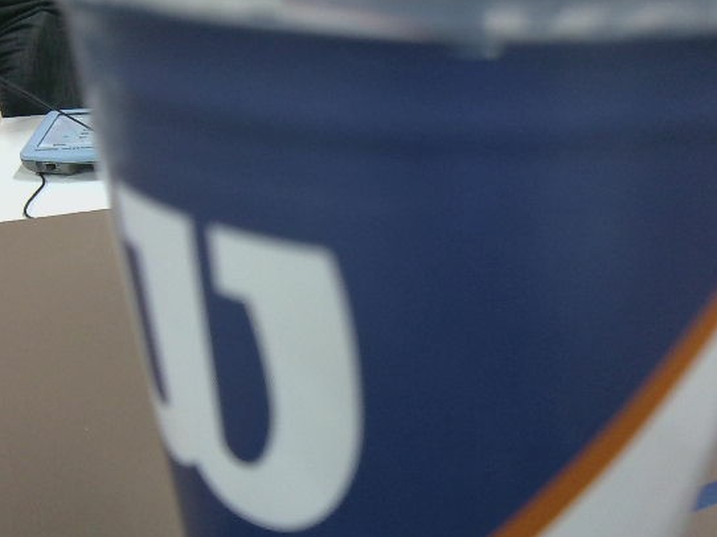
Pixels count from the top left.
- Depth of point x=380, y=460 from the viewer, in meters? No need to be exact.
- roughly 0.15 m
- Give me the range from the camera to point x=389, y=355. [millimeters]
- roughly 146 mm
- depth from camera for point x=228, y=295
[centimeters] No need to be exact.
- roughly 17 cm
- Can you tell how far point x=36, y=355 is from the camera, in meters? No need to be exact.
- roughly 0.36 m
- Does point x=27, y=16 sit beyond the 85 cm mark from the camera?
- yes
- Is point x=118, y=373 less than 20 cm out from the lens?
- no
